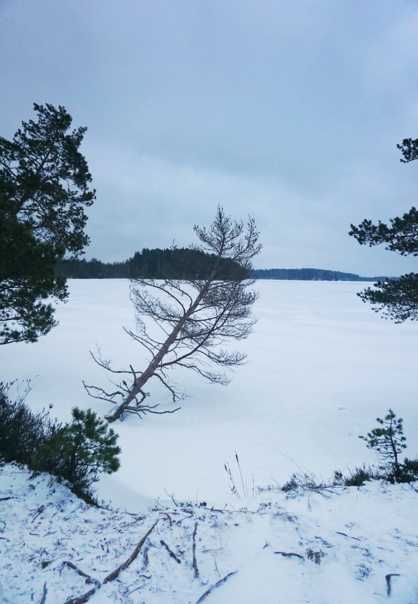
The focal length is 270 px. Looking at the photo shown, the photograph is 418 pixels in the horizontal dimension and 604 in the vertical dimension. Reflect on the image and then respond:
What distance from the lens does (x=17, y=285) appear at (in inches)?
207

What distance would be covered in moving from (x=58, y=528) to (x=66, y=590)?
0.98m

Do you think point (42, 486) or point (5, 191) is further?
point (5, 191)

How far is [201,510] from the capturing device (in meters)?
3.74

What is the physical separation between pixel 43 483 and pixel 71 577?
1.69m

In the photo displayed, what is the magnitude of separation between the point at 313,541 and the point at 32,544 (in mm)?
3042

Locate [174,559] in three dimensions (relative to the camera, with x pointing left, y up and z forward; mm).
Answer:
(357, -2687, 2826)

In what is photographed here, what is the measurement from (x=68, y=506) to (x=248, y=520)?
239 cm

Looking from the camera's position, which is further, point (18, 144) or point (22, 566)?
point (18, 144)

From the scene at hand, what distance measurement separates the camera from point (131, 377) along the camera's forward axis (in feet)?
46.8

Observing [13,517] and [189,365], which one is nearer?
[13,517]

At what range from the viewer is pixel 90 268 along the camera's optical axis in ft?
242

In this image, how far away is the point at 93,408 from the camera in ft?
35.8

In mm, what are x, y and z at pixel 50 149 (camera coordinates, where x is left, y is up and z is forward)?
(4484, 4320, 7672)

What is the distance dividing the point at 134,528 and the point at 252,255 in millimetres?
8393

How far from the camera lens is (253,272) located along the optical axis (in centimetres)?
1048

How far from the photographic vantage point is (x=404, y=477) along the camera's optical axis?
4652 millimetres

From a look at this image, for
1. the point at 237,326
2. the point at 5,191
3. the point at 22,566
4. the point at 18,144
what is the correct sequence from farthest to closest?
the point at 237,326, the point at 18,144, the point at 5,191, the point at 22,566

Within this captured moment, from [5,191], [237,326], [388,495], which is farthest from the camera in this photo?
[237,326]

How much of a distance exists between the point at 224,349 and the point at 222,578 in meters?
17.0

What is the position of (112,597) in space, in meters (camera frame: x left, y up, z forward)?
(0.85, -2.61, 2.39)

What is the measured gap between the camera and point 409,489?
13.8 feet

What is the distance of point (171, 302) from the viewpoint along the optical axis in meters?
36.3
